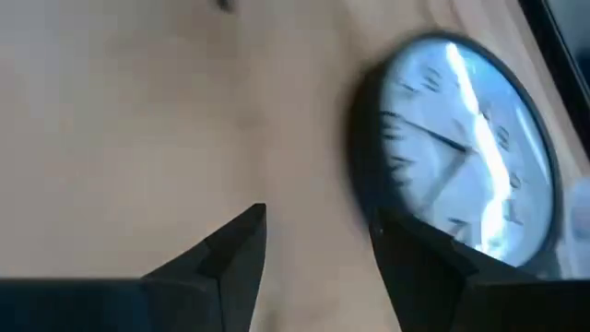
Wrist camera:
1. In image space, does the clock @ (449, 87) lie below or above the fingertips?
Above
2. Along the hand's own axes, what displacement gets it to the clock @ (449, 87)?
Right: 4.8 in, up: 1.2 in, forward: 6.6 in
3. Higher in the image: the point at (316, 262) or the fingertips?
The fingertips
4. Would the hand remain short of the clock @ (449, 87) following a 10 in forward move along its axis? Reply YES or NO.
NO
